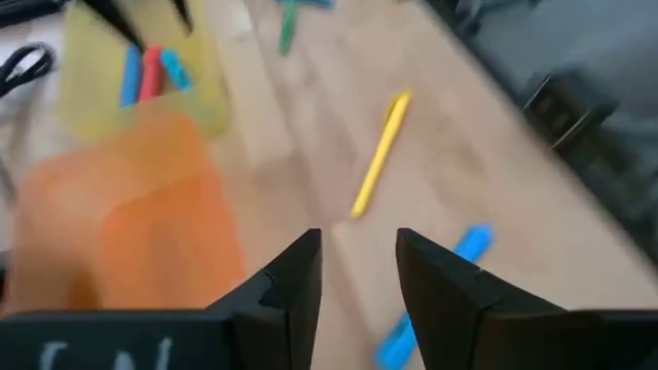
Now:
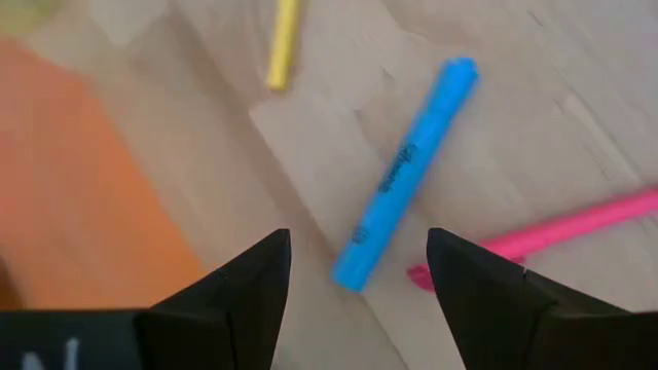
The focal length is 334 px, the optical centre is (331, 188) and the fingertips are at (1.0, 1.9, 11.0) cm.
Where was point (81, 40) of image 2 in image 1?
[231, 155]
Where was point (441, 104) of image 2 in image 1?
[466, 253]
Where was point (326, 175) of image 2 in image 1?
[378, 281]
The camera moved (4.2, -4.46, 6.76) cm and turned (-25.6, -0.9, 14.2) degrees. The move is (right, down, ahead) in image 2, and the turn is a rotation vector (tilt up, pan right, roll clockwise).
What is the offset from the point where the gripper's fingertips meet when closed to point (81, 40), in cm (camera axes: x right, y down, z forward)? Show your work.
Same point in image 1: (231, 155)
Lens distortion: small
Corrected for the turn = (231, 155) rotated by (25.6, 0.9, -14.2) degrees = (197, 19)
Parallax in x = 197 − 81 = 116 px
Pixels from centre = 197 − 331 = -134 px
Depth = (focal length × move right − pixels from centre × move ahead) / parallax = (334 × 4.2 − (-134) × 6.76) / 116 = (1402.8 − (-905.84)) / 116 = 2308.64 / 116 = 19.9 cm
Right of the camera ≈ -15.1 cm
Down from the camera ≈ -8.9 cm
Offset = (right, down, depth) − fingertips = (-15.1, -8.9, 19.9) − (1.0, 1.9, 11.0) = (-16.1, -10.8, 8.9) cm
Is that point where the fingertips would close? no
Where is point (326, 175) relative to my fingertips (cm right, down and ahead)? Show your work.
Same point in image 1: (378, 281)
Lens distortion: small
Corrected for the turn = (378, 281) rotated by (25.6, 0.9, -14.2) degrees = (385, 115)
Parallax in y = 115 − 175 = -60 px
Pixels from centre = 115 − 188 = -73 px
Depth = (focal length × move down − pixels from centre × move ahead) / parallax = (334 × (-4.46) − (-73) × 6.76) / (-60) = (-1489.64 − (-493.48)) / (-60) = -996.16 / (-60) = 16.6 cm
Right of the camera = (x − centre x) × depth / focal length = (326 − 331) × 16.6 / 334 = -0.2 cm
Down from the camera = (y − centre y) × depth / focal length = (175 − 188) × 16.6 / 334 = -0.6 cm
Offset = (right, down, depth) − fingertips = (-0.2, -0.6, 16.6) − (1.0, 1.9, 11.0) = (-1.2, -2.5, 5.6) cm
Is that point where the fingertips would close? no
